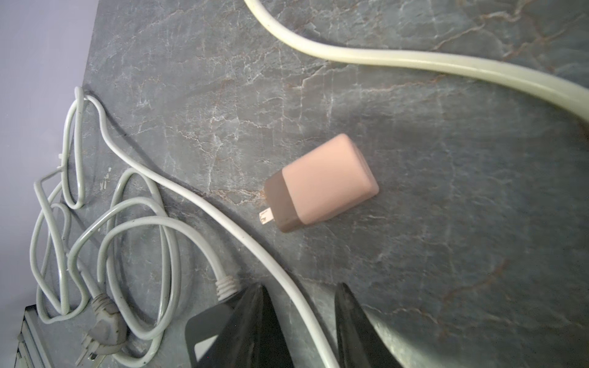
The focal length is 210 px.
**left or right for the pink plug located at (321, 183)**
right

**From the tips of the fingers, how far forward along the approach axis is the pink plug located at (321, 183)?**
roughly 14 mm

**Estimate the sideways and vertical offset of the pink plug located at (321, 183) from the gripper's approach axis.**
right by 12 mm, up by 47 mm

